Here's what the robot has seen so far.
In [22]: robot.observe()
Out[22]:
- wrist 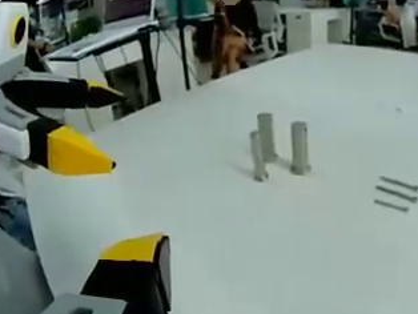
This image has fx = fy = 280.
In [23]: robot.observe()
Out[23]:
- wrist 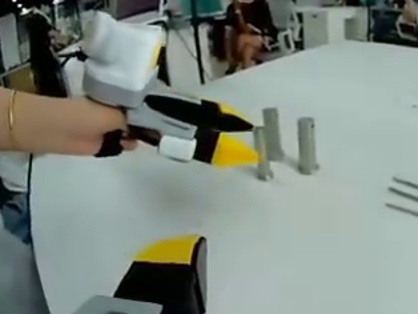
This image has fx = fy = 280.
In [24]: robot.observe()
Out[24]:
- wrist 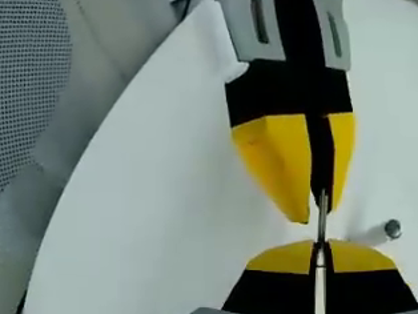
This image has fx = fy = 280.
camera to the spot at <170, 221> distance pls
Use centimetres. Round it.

21

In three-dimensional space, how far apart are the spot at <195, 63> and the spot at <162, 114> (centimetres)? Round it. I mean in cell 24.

7

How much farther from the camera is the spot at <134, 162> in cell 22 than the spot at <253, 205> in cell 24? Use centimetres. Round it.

22

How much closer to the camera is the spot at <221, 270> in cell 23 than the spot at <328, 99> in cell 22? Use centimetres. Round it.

30

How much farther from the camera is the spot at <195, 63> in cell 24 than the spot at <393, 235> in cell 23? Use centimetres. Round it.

7

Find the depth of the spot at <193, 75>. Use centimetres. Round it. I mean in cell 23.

222

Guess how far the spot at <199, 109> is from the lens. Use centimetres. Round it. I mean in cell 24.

25

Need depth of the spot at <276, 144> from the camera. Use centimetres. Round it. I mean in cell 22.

41

